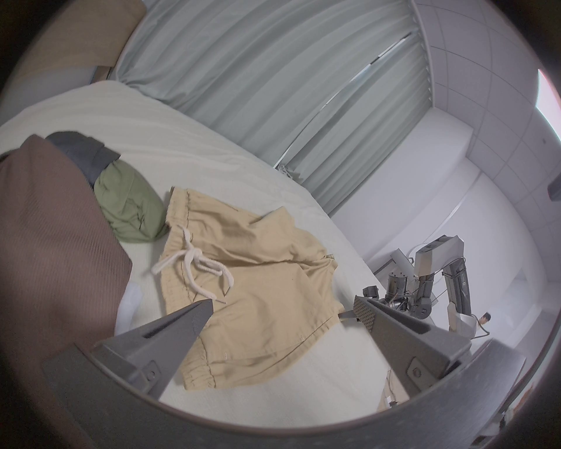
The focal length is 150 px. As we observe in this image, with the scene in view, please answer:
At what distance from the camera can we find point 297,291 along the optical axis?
290 millimetres

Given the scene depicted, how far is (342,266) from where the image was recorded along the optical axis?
1.990ft

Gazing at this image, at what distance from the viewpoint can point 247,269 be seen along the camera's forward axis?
252 millimetres

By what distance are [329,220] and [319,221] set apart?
0.37 m

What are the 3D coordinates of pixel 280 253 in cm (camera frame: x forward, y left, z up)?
(27.3, -0.1, -5.1)

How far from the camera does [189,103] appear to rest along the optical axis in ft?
2.33

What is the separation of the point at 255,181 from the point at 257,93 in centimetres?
73.7

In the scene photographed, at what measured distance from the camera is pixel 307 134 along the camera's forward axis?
4.008 feet

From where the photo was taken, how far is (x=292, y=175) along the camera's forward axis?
150.6cm

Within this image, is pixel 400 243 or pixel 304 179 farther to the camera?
pixel 400 243

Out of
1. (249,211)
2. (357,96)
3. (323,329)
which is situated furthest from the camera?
(357,96)

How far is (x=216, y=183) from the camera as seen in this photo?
15.67 inches

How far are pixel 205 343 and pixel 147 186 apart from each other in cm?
23.2

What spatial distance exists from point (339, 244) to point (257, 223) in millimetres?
742

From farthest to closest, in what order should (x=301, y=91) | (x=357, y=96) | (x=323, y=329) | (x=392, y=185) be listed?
(x=392, y=185) > (x=357, y=96) > (x=301, y=91) > (x=323, y=329)

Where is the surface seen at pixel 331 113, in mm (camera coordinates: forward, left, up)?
(1116, -449, 979)

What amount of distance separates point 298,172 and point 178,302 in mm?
1519

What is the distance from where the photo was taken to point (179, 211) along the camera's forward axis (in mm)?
187

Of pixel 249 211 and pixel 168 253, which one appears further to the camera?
pixel 249 211

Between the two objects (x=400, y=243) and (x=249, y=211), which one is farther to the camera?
(x=400, y=243)

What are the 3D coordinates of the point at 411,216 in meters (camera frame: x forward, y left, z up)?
(1.831, -1.976, 0.129)

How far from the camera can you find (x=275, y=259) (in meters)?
0.27

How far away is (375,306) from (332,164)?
5.872 feet
